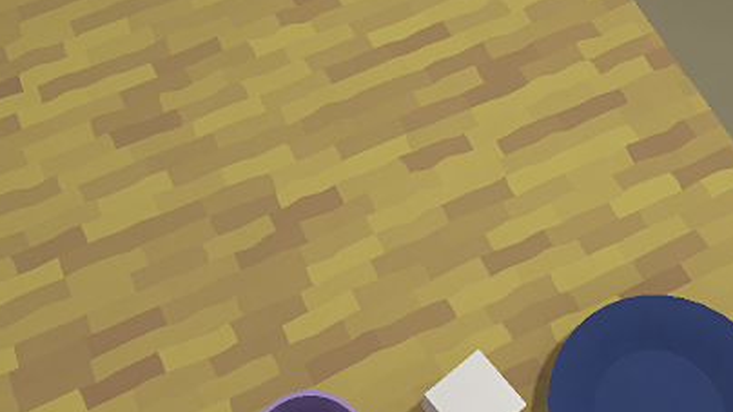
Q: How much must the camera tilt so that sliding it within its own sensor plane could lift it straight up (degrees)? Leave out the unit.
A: 66
